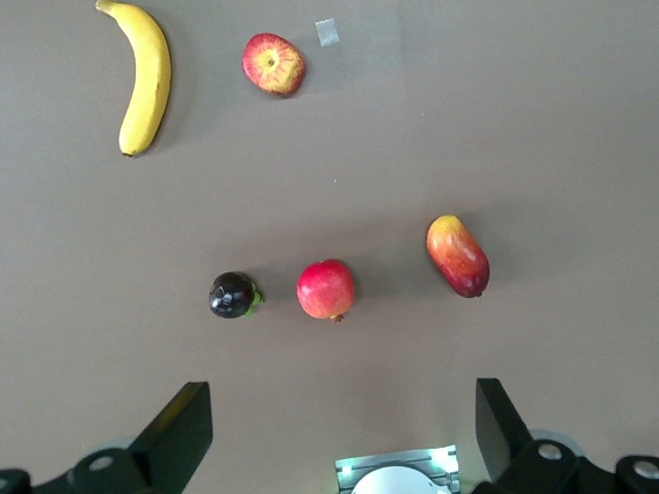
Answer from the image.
Compared with panning right, does panning the camera left carry less or more chance of the banana at 145,77 blocking the middle of the view?
more

To push the apple at 273,64 away from the banana at 145,77, should I put my hand on the left or right side of the apple at 273,64, as seen from the camera?
left

